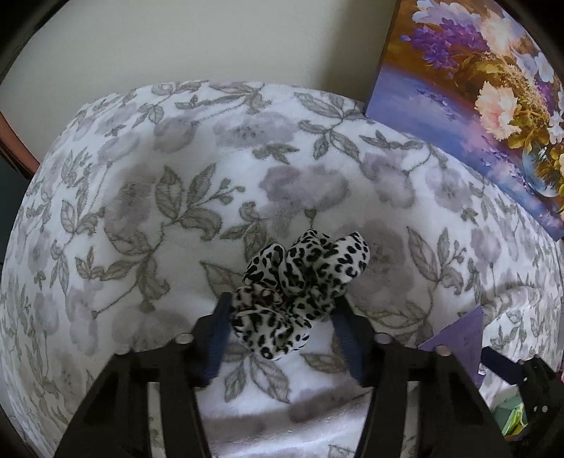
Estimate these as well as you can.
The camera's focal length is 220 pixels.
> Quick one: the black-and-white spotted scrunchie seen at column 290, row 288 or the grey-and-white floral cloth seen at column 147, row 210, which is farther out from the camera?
grey-and-white floral cloth
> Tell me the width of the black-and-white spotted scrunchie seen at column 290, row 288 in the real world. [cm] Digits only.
5.2
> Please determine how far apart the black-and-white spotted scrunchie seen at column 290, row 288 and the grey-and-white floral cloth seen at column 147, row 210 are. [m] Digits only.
0.131
